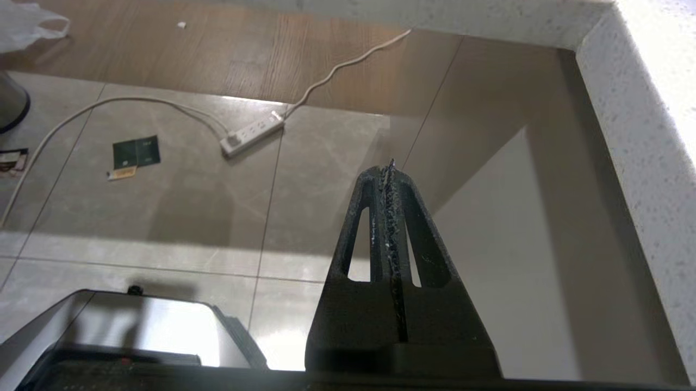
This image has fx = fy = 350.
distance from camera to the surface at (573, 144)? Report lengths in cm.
I'd estimate 26.9cm.

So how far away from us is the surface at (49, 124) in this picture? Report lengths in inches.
About 42.9in from the camera.

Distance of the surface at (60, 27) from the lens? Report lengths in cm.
I'd estimate 123.8cm.

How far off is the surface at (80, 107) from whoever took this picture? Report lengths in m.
The depth is 1.130m.

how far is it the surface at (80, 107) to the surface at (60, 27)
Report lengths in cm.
roughly 36.6cm

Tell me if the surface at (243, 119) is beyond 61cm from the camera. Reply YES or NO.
YES

